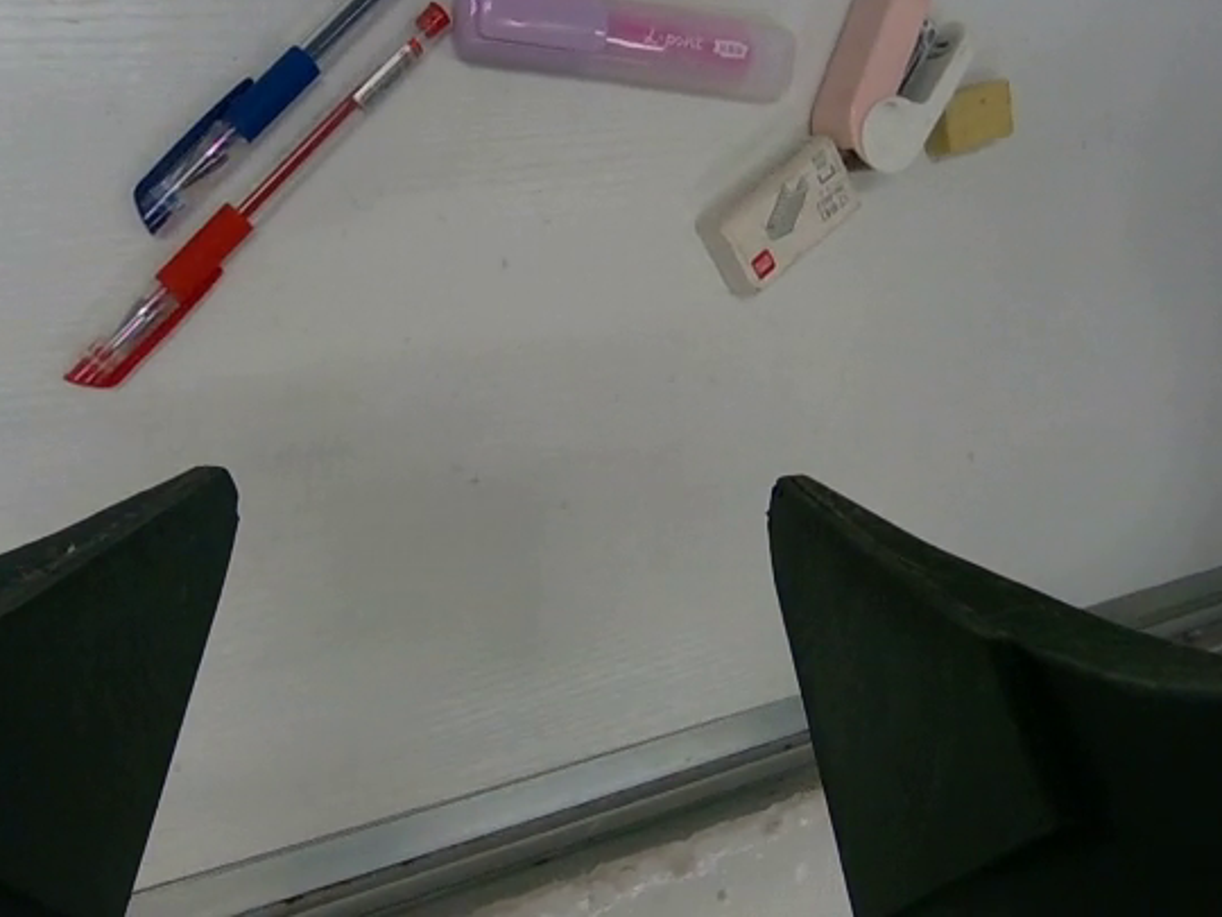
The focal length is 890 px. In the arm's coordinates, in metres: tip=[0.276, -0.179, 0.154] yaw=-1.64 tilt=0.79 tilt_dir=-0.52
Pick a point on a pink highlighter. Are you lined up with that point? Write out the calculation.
Pink highlighter: pixel (510, 23)
Where the gripper would land if lowered straight down: (331, 365)
Offset right in the picture ~ 0.052 m
Offset up in the picture ~ 0.101 m
Picture right, in the arm's axes = (cos(yaw), sin(yaw)) = (cos(-1.64), sin(-1.64)) = (-0.069, -0.998)
Picture up, in the arm's axes = (-sin(yaw), cos(yaw)) = (0.998, -0.069)
Move = offset right * picture right + offset up * picture up = 0.052 * (-0.069, -0.998) + 0.101 * (0.998, -0.069) = (0.097, -0.059) m
New position = tip + move = (0.276, -0.179) + (0.097, -0.059) = (0.373, -0.238) m
Length of the move = sqrt(0.097**2 + (-0.059)**2) = 0.114 m
Lined up (within 0.02 m)? 0.114 >= 0.02, so no
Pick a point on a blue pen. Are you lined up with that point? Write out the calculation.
Blue pen: pixel (238, 118)
Where the gripper would land if lowered straight down: (331, 365)
Offset right in the picture ~ -0.025 m
Offset up in the picture ~ 0.070 m
Picture right, in the arm's axes = (cos(yaw), sin(yaw)) = (cos(-1.64), sin(-1.64)) = (-0.069, -0.998)
Picture up, in the arm's axes = (-sin(yaw), cos(yaw)) = (0.998, -0.069)
Move = offset right * picture right + offset up * picture up = -0.025 * (-0.069, -0.998) + 0.070 * (0.998, -0.069) = (0.072, 0.020) m
New position = tip + move = (0.276, -0.179) + (0.072, 0.020) = (0.348, -0.159) m
Length of the move = sqrt(0.072**2 + 0.020**2) = 0.075 m
Lined up (within 0.02 m)? 0.075 >= 0.02, so no
